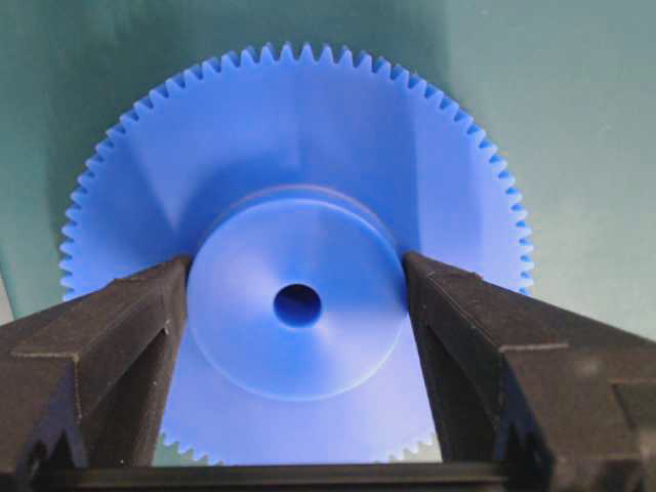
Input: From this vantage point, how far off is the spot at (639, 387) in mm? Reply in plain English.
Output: The spot at (639, 387) sits about 88 millimetres away.
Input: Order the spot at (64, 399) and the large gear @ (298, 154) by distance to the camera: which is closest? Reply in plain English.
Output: Going with the spot at (64, 399).
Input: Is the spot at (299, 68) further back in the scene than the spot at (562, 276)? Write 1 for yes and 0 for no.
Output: 0
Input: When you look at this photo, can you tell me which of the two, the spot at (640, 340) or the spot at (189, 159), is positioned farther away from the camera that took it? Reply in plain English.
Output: The spot at (189, 159) is deeper.
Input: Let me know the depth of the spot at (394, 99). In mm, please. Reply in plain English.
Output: 170 millimetres, roughly.
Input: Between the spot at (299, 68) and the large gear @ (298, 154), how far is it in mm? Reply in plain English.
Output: It's about 22 millimetres.
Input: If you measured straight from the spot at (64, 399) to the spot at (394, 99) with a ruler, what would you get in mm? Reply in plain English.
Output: Somewhere around 112 millimetres.
